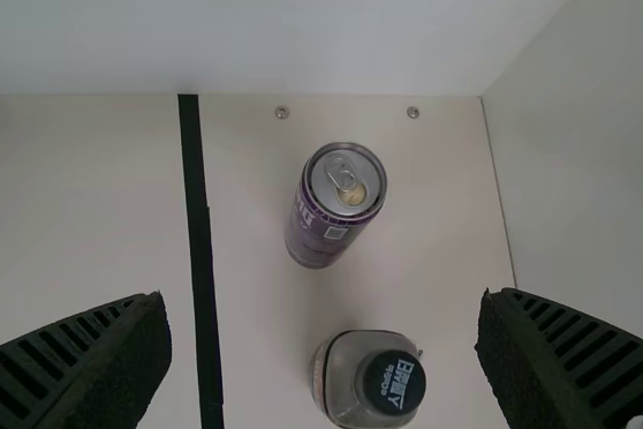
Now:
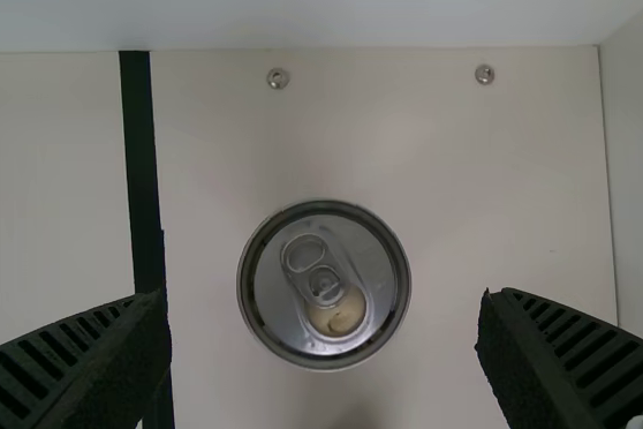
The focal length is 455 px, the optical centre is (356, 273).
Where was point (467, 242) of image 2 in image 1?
[410, 215]
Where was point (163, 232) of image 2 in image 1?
[208, 208]
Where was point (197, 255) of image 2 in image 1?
[232, 223]
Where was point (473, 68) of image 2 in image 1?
[405, 108]
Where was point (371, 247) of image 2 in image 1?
[367, 165]
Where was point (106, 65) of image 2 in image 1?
[169, 104]
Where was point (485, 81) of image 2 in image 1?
[414, 116]
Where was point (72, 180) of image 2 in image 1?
[145, 174]
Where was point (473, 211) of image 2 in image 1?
[412, 195]
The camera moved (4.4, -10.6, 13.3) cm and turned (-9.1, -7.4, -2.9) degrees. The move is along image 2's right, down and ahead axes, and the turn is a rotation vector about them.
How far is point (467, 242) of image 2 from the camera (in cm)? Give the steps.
In image 1: (410, 215)
Lens distortion: small
With the camera's turn undone = (410, 215) rotated by (9.1, 7.4, 2.9) degrees = (479, 141)
Disparity in y = 141 - 242 = -101 px
Pixels from centre = 141 - 273 = -132 px
Depth = (focal length * move down - pixels from centre * move ahead) / disparity = (455 * (-10.6) - (-132) * 13.3) / (-101) = (-4823 - (-1755.6)) / (-101) = -3067.4 / (-101) = 30.4 cm
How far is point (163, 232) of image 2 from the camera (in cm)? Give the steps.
In image 1: (208, 208)
Lens distortion: small
With the camera's turn undone = (208, 208) rotated by (9.1, 7.4, 2.9) degrees = (272, 129)
Disparity in x = 272 - 163 = 109 px
Pixels from centre = 272 - 356 = -84 px
Depth = (focal length * move right - pixels from centre * move ahead) / disparity = (455 * 4.4 - (-84) * 13.3) / 109 = (2002 - (-1117.2)) / 109 = 3119.2 / 109 = 28.6 cm
